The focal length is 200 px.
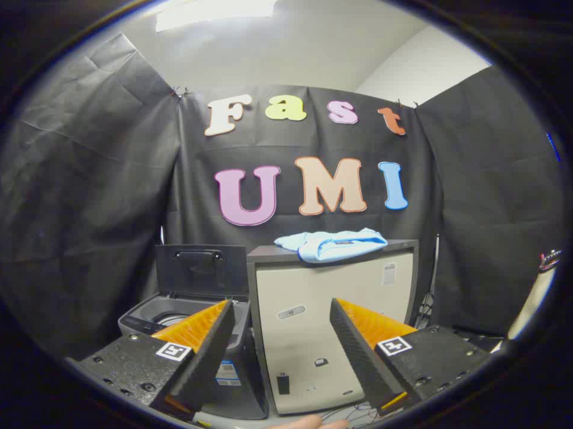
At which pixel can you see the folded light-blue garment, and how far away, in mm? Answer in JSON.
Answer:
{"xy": [332, 243], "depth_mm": 361}

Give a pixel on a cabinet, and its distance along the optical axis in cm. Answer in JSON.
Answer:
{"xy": [317, 318], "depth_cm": 33.0}

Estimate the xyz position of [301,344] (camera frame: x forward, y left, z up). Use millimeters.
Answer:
(321, -33, -311)

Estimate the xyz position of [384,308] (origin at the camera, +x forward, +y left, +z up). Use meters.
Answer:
(0.345, -0.216, -0.234)

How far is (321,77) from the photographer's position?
1.502 m

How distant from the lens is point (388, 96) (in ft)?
4.216

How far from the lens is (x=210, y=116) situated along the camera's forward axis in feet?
2.914

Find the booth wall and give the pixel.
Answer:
[76,208]

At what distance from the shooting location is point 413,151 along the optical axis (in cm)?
97.2

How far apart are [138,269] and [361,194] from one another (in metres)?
1.074

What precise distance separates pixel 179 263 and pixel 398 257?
2.155ft

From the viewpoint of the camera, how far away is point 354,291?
1.122 feet

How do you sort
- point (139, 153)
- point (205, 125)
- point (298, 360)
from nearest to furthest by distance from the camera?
point (298, 360) → point (139, 153) → point (205, 125)

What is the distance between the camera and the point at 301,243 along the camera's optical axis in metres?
0.422

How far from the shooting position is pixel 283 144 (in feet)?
2.932

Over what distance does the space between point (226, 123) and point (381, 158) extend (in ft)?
2.790

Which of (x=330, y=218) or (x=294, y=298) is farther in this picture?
(x=330, y=218)

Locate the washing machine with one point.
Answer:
(184, 315)

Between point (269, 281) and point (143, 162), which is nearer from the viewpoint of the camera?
point (269, 281)

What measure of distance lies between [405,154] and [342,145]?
42.6 cm

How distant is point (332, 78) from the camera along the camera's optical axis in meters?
1.529
